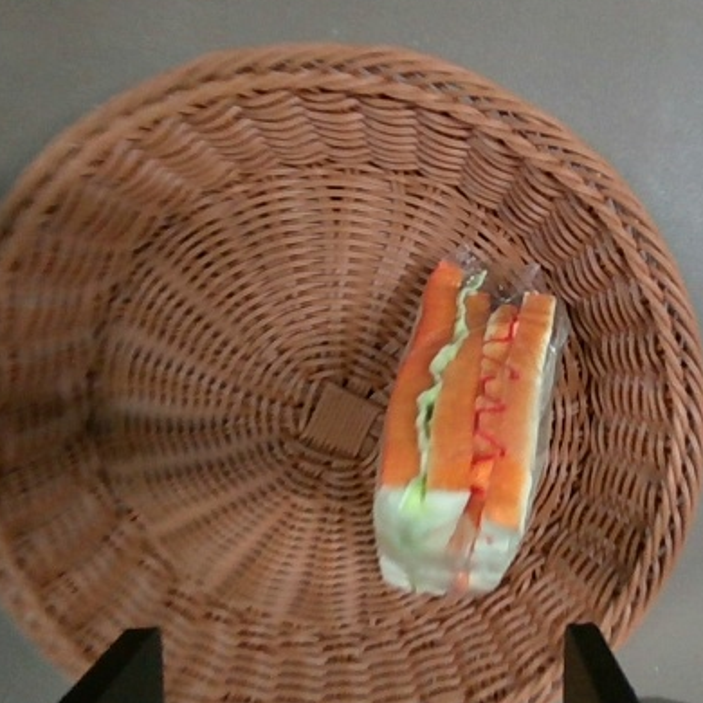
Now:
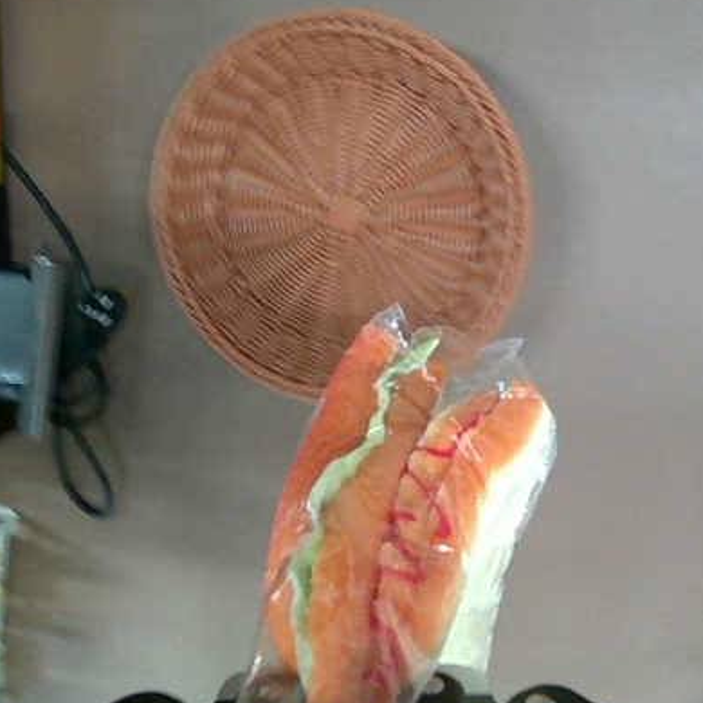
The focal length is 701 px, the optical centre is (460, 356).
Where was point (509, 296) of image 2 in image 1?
[651, 587]
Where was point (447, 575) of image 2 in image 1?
moved
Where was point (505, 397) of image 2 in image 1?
moved
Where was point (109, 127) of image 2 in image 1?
out of view
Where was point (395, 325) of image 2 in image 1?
moved
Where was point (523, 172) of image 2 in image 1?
[700, 376]
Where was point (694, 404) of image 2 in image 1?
out of view
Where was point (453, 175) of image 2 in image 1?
hidden
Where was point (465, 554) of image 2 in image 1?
moved
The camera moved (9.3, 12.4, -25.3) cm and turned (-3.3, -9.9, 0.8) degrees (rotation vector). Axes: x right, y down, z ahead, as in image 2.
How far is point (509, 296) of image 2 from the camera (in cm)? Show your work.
Match in image 1: (651, 587)
Lens distortion: small
With the camera's turn undone = (651, 587) rotated by (3.3, 9.9, -0.8) degrees = (787, 553)
Disparity in x = 787 - 509 = 278 px
Pixels from centre = 787 - 460 = 327 px
Depth = (focal length * move right - pixels from centre * move ahead) / disparity = (701 * 9.3 - 327 * (-25.3)) / 278 = (6519.3 - (-8273.1)) / 278 = 14792.4 / 278 = 53.2 cm
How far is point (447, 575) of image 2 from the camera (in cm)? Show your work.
Match in image 1: it moved, so can't triangulate
Depth by eye ~ 13.7 cm
